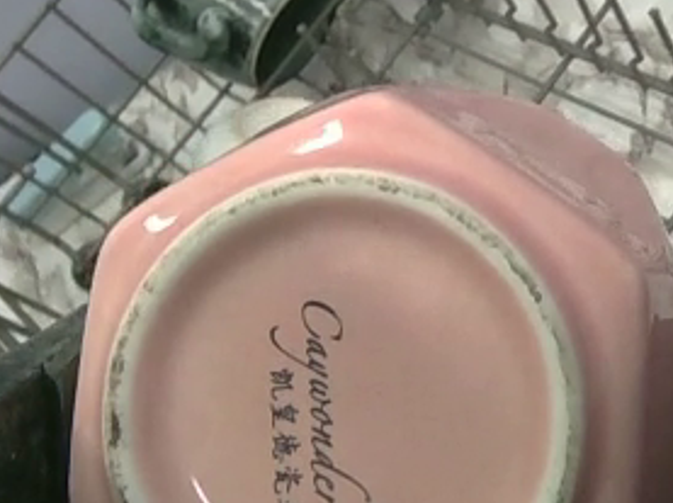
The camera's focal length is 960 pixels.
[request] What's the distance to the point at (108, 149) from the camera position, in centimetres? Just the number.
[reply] 68.6
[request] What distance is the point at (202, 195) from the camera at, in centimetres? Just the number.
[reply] 10.4
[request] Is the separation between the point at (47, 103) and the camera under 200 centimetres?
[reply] Yes.
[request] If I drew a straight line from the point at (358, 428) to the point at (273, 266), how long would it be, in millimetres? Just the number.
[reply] 18
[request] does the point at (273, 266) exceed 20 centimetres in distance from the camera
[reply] No.
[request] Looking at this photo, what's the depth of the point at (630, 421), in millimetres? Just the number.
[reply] 94
